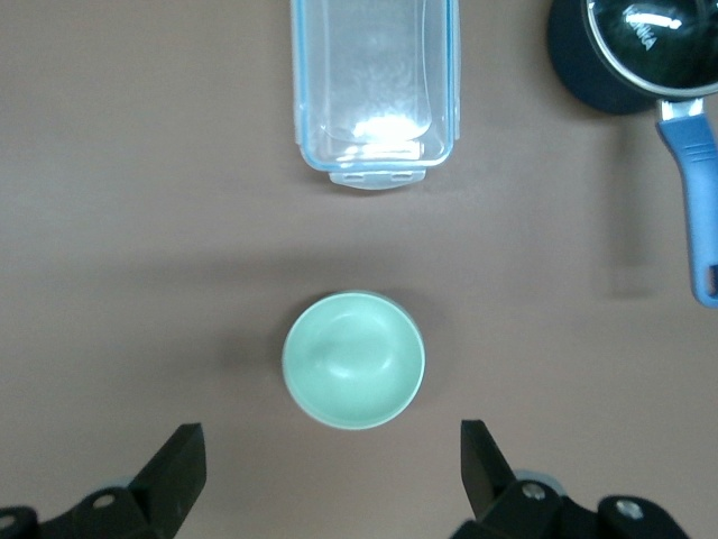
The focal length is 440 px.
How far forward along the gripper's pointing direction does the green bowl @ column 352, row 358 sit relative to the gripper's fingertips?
28.3 cm
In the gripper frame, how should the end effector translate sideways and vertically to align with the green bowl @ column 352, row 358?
Right 0.4 cm / down 6.4 cm
